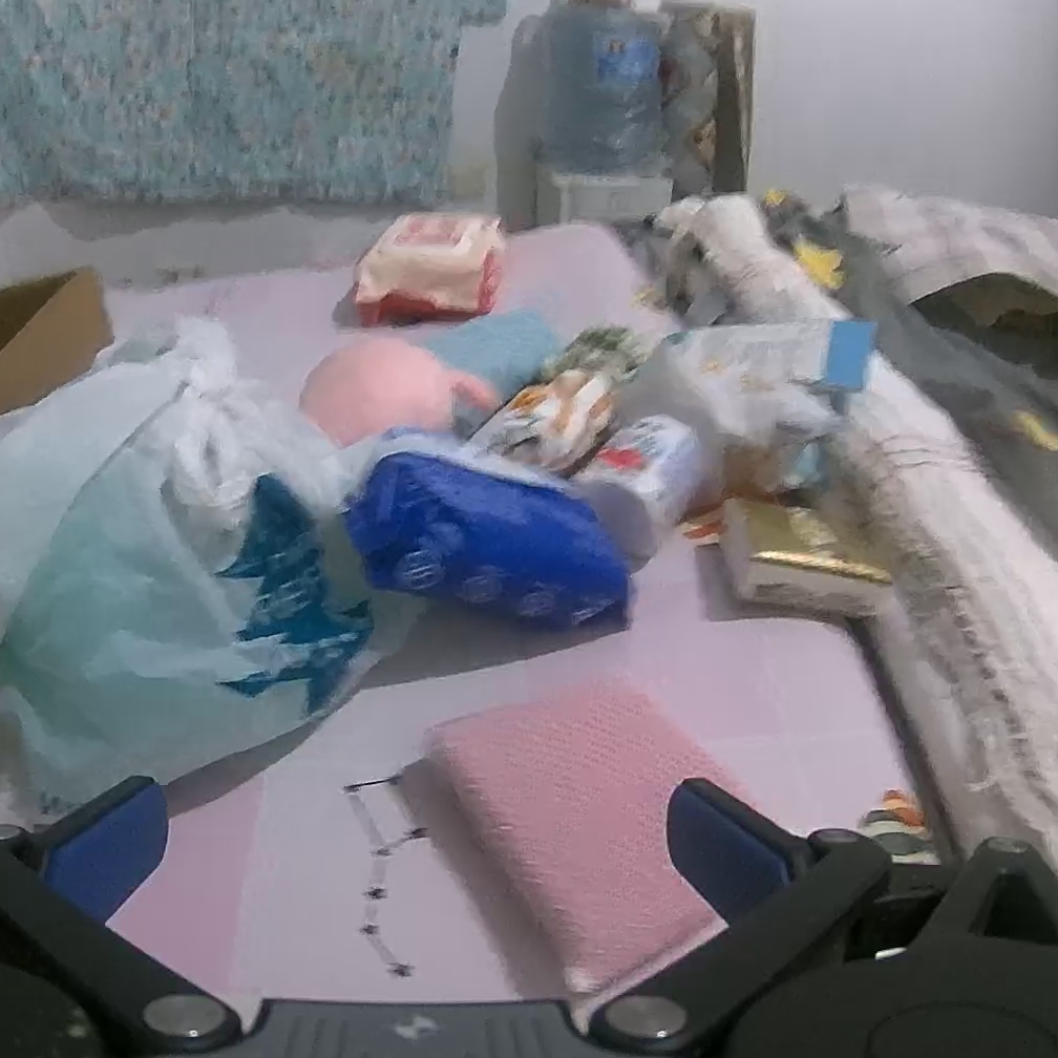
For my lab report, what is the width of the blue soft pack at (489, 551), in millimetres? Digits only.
56
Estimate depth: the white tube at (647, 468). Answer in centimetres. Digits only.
36.2
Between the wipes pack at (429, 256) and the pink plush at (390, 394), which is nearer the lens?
pink plush
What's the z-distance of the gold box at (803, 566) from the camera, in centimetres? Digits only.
33.0
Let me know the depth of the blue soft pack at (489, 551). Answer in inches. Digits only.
12.1
